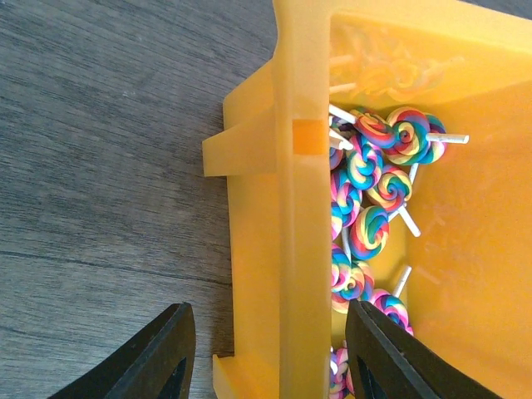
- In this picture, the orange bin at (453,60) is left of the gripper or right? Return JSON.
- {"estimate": "right"}
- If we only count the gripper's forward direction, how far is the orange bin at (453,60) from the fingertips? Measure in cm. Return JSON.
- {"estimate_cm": 4.6}
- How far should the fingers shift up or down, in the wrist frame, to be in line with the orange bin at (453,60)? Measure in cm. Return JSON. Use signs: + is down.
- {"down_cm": -6.9}
